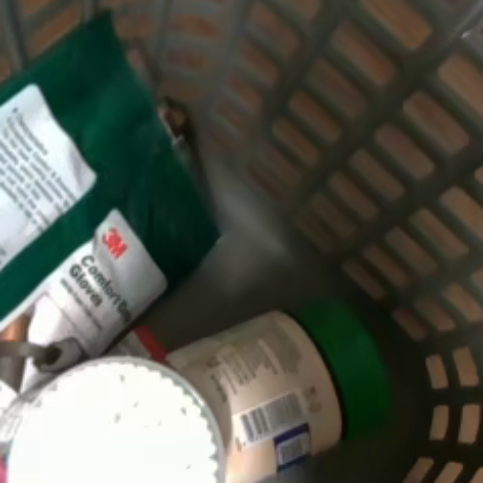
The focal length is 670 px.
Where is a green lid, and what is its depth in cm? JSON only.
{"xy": [336, 330], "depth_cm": 29.1}
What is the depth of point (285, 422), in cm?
27.3
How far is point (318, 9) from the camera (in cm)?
23.5
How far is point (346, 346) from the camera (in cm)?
28.7
